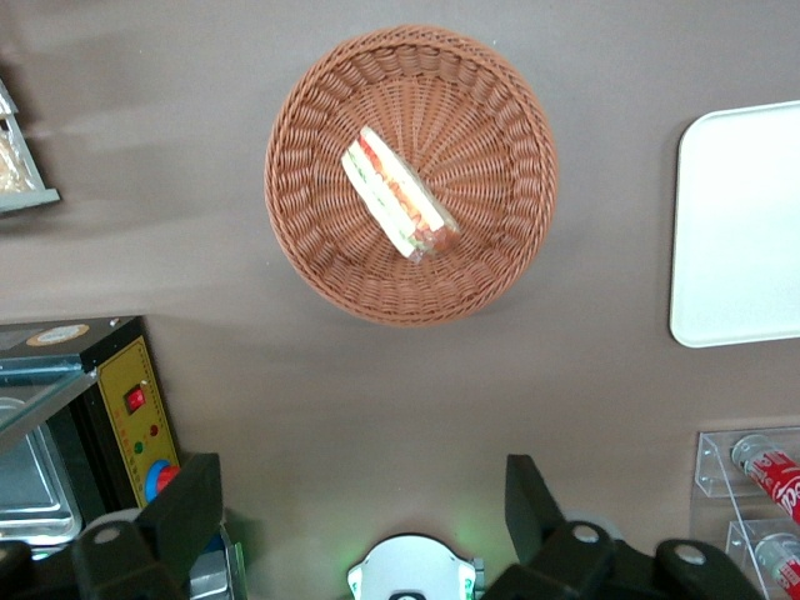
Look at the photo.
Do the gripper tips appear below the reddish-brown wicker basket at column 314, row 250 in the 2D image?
yes
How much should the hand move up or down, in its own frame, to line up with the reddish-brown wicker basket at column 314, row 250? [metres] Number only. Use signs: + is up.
0.051
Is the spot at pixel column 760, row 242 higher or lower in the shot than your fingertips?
higher
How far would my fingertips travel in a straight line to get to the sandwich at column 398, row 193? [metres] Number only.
0.321
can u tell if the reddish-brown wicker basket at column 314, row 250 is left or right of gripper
left
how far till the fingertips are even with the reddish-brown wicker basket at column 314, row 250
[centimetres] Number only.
38.2
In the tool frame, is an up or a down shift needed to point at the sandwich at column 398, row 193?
up
